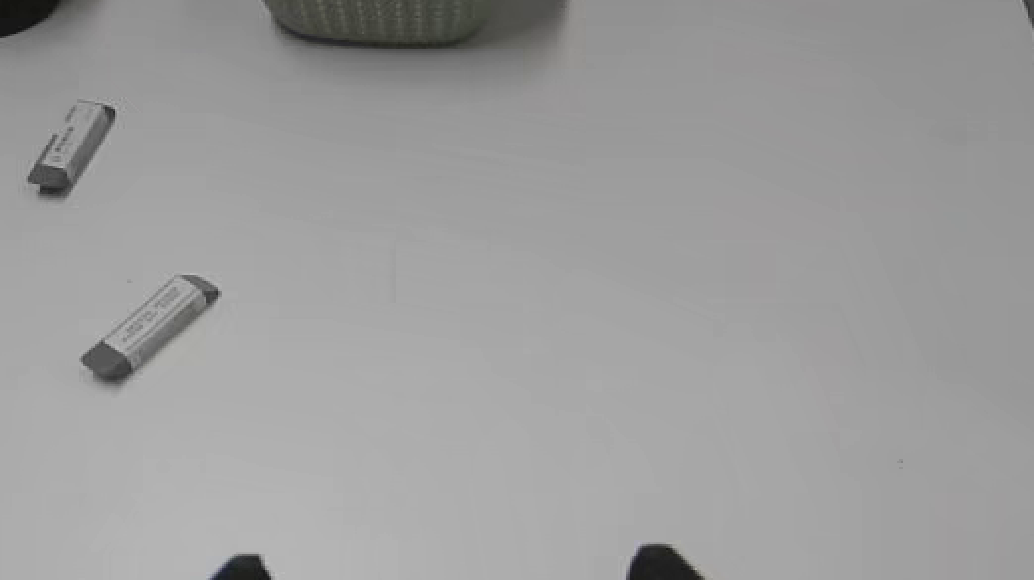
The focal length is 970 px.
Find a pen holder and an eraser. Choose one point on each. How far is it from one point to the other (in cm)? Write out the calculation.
Pen holder: pixel (343, 14), depth: about 49.7 cm
Eraser: pixel (70, 149), depth: about 46.2 cm
Offset across the image: about 14.7 cm
Depth offset = 49.7 - 46.2 = 3.5 cm
Total distance = sqrt(offset across the image^2 + depth offset^2) = sqrt(14.7^2 + 3.5^2) = 15.1 cm
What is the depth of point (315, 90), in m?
0.498
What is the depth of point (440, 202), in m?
0.456
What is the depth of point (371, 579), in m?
0.357
